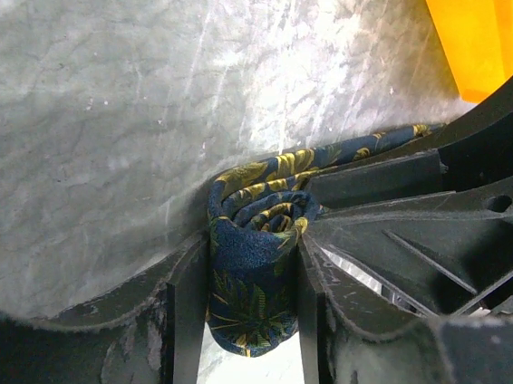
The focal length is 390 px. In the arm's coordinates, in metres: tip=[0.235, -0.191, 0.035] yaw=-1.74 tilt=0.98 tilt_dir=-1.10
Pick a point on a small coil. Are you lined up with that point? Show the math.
Small coil: at (252, 282)
Spot straight below the gripper: (236, 231)
Offset right in the image ≈ -0.015 m, ignoring height (the point only appears right of the landing spot because of the viewpoint)
Offset up in the image ≈ -0.006 m
Image right, in the arm's axes = (cos(yaw), sin(yaw)) = (cos(-1.74), sin(-1.74)) = (-0.168, -0.986)
Image up, in the arm's axes = (-sin(yaw), cos(yaw)) = (0.986, -0.168)
Move = offset right × image right + offset up × image up = -0.015 × (-0.168, -0.986) + (-0.006) × (0.986, -0.168) = (-0.003, 0.016) m
Target = tip + move = (0.235, -0.191) + (-0.003, 0.016) = (0.232, -0.175) m
Length of the move = √((-0.003)² + 0.016²) = 0.016 m
Lined up (within 0.02 m)? 0.016 < 0.02, so yes
